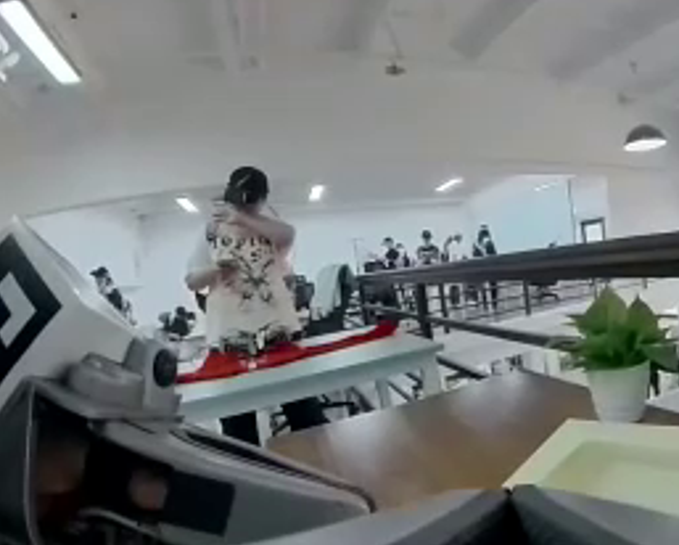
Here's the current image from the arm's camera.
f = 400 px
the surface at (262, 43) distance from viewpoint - 4027 millimeters
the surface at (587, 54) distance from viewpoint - 3636 millimeters
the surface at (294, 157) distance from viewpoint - 4463 millimeters
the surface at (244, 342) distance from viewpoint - 1713 millimeters
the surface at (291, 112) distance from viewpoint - 4406 millimeters
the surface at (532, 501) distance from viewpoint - 83 millimeters
